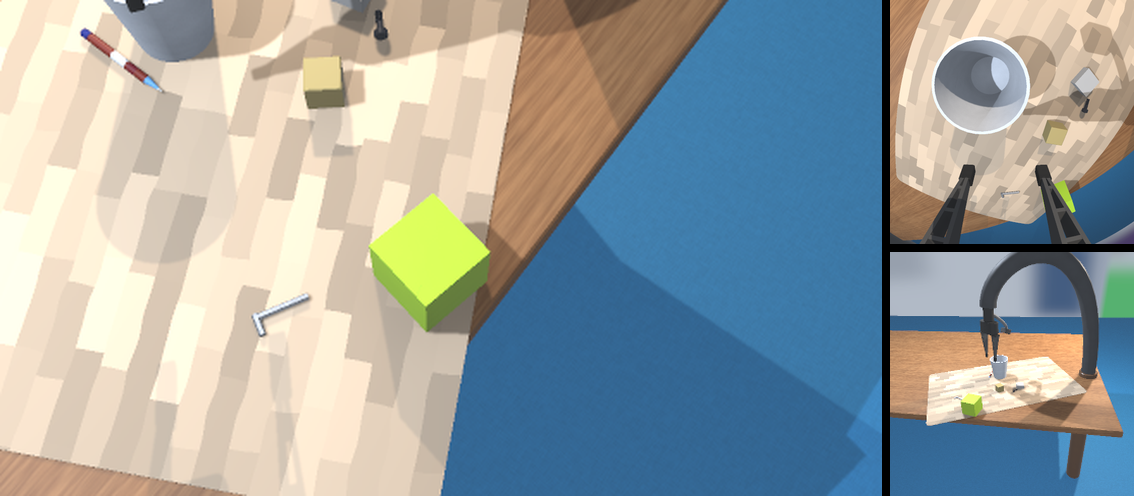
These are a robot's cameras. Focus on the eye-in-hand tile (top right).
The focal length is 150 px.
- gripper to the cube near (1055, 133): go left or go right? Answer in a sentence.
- To reach the cube near (1055, 133), the hand has to go right.
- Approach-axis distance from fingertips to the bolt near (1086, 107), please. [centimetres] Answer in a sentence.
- The fingertips would come level with the bolt near (1086, 107) after a forward move of 11.7 cm.
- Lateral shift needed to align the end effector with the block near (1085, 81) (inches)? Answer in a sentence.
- Measured left/right from the fingertips, the block near (1085, 81) sits 4.8 in to the right.
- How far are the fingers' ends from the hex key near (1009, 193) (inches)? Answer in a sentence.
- From the end effector fingertips to the hex key near (1009, 193) it is 8.9 in.
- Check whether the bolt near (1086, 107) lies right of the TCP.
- Yes
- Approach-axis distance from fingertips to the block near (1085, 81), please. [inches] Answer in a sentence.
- Ignoring sideways offset, the block near (1085, 81) is ahead of the fingertips along the gripper's pointing direction by 4.2 in.
